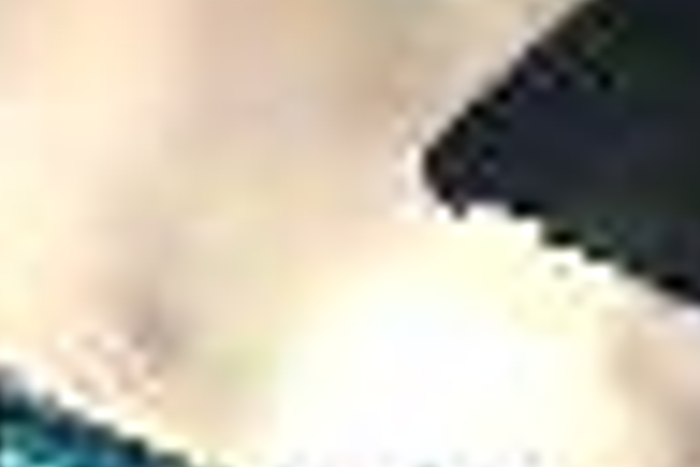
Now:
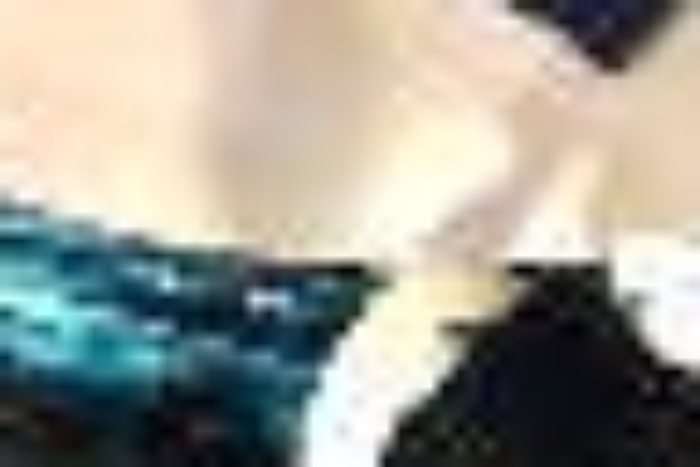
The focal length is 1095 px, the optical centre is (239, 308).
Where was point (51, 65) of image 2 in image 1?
[179, 305]
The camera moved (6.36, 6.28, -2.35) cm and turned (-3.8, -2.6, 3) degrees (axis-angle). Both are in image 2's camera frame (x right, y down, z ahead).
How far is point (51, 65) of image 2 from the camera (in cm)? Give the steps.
In image 1: (179, 305)
Lens distortion: small
Corrected for the turn = (179, 305) rotated by (3.8, 2.6, -3) degrees = (227, 234)
Shift in x = 227 - 51 = 176 px
Pixels from centre = 227 - 239 = -12 px
Depth = (focal length × move right - pixels from centre × move ahead) / shift = (1095 × 6.36 - (-12) × (-2.35)) / 176 = (6964.2 - 28.2) / 176 = 6936 / 176 = 39.4 cm
